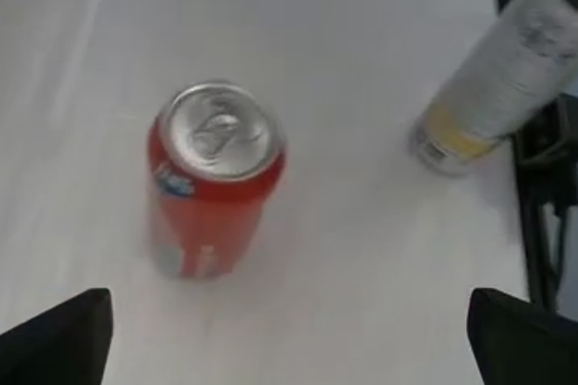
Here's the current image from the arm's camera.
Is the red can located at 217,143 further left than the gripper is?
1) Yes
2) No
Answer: 1
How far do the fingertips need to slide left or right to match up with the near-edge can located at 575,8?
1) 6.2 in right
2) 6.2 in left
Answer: 1
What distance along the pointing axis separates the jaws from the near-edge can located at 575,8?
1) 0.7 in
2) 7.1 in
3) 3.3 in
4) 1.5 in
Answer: 2
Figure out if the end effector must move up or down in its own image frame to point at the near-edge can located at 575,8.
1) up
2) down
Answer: 1
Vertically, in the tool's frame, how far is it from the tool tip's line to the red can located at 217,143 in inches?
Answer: 0.4 in up
